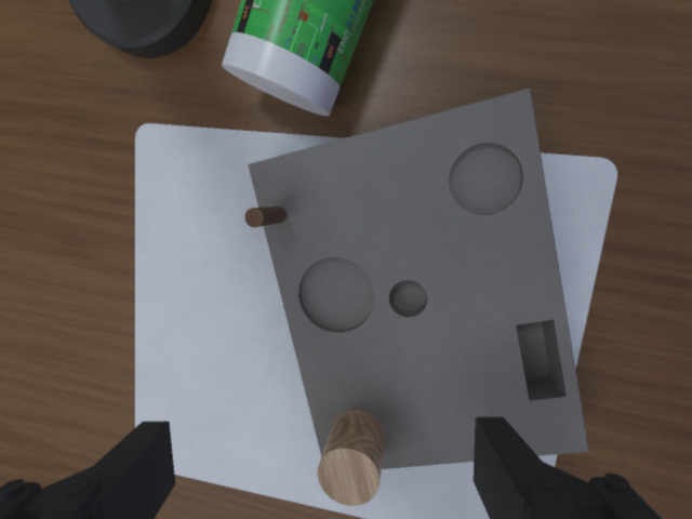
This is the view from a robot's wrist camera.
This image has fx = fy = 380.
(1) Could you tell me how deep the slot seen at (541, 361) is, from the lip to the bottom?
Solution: 2.3 cm
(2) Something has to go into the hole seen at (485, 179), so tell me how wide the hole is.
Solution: 3.6 cm
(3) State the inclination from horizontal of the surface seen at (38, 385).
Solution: 0°
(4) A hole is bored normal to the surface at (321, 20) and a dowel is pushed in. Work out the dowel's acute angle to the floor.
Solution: 51°
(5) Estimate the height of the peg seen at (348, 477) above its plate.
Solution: 3.5 cm
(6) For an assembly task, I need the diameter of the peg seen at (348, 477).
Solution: 3.2 cm
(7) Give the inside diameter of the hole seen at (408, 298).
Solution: 2.1 cm
